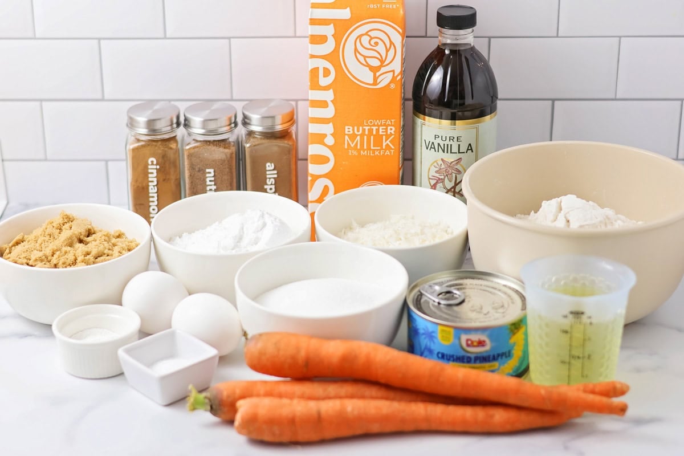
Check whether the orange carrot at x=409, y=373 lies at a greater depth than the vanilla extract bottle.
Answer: no
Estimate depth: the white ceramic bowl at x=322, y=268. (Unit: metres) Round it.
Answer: 0.94 metres
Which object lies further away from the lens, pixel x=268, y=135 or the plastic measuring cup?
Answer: pixel x=268, y=135
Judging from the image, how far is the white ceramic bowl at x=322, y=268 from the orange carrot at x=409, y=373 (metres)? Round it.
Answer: 0.14 metres
